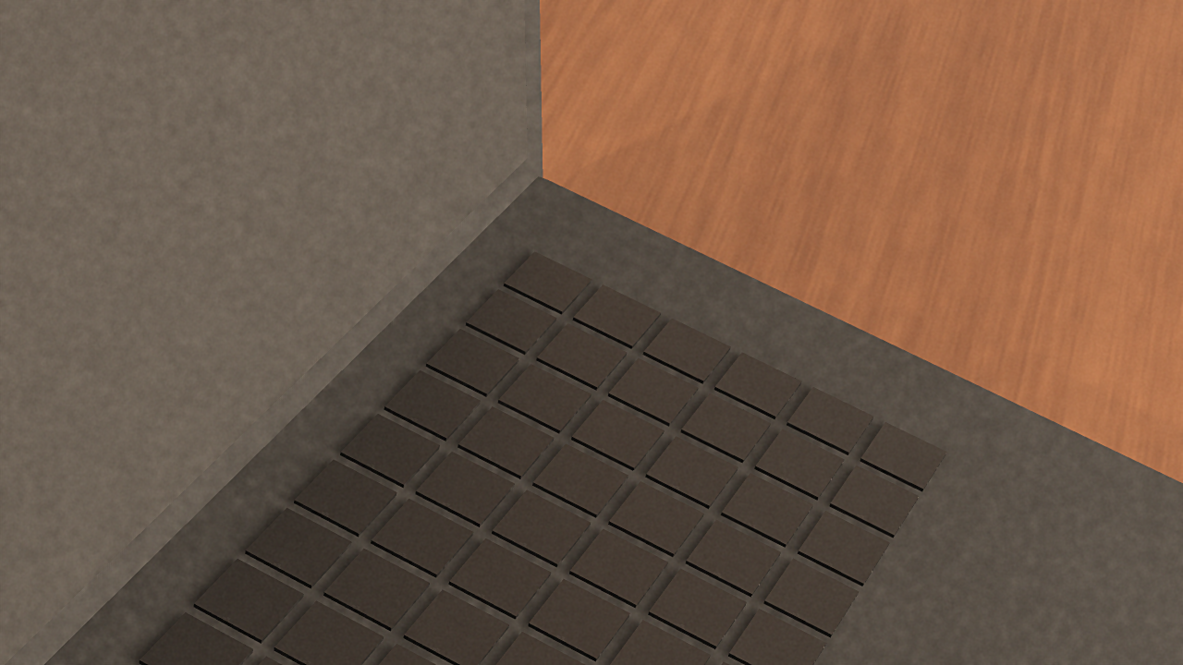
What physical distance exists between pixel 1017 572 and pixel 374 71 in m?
0.18

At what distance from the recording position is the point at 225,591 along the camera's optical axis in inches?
20.09

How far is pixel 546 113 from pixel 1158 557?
0.21 meters

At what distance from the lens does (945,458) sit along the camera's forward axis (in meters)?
0.59

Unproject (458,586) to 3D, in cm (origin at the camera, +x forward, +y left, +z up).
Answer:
(52.5, 2.8, -5.3)

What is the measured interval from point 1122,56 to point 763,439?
253 mm

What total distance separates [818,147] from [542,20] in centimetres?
8.8

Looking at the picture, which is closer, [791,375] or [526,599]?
[526,599]

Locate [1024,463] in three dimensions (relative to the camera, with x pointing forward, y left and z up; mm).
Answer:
(597, -102, -31)

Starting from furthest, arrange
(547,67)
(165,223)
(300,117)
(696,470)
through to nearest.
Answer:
(547,67), (696,470), (300,117), (165,223)

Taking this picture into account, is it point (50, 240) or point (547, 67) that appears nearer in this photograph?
point (50, 240)

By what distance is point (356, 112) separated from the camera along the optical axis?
54.6cm

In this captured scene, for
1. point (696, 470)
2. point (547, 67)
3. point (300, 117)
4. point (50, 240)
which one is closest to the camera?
point (50, 240)

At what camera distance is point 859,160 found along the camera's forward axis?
70.2cm

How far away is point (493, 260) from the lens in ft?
2.01

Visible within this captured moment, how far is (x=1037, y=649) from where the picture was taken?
1.800 ft

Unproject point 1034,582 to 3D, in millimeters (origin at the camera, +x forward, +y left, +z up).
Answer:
(565, -99, -56)

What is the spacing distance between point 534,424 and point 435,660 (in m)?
0.08

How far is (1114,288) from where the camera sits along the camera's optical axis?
68.0cm

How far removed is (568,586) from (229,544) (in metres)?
0.07

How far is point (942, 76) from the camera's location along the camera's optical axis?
745 mm

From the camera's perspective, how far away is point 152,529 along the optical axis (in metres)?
0.51
